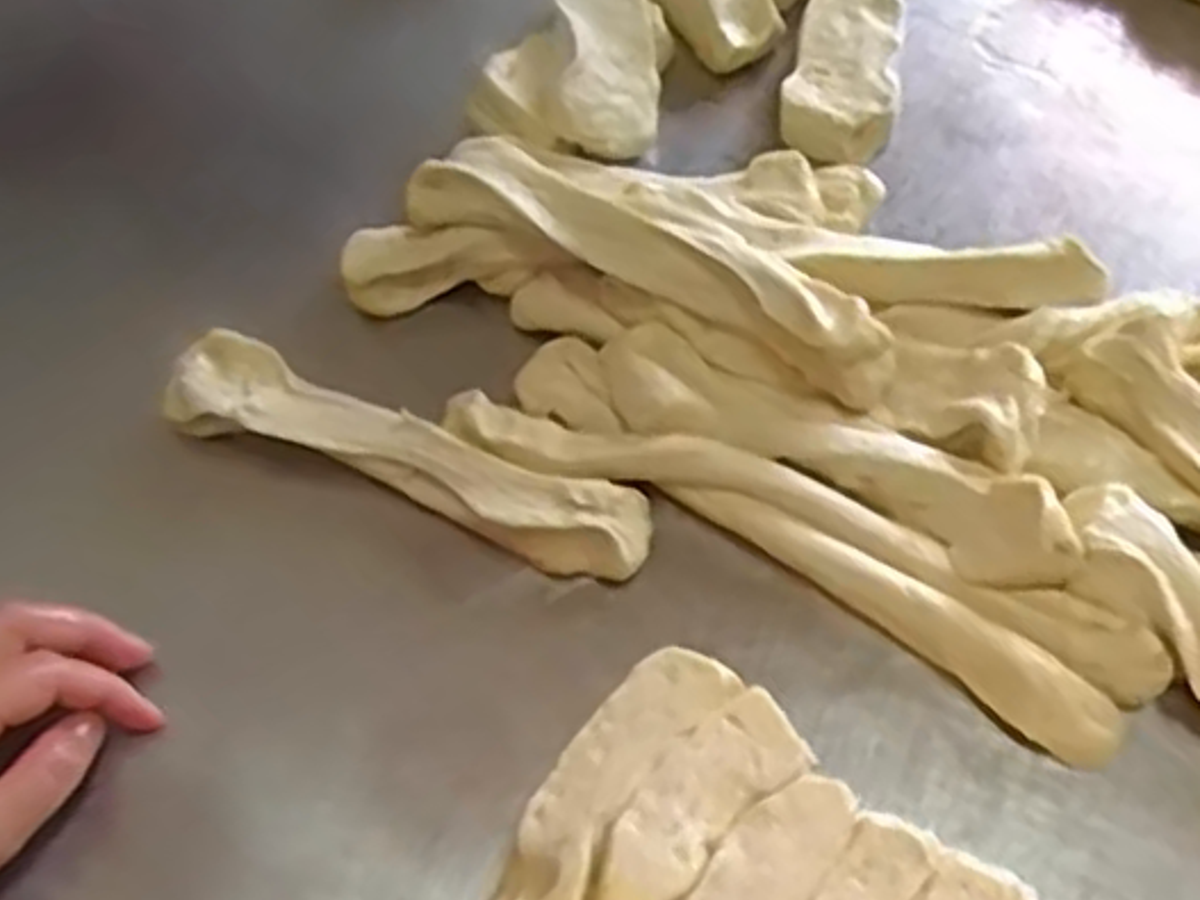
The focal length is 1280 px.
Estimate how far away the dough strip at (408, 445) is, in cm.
47.9
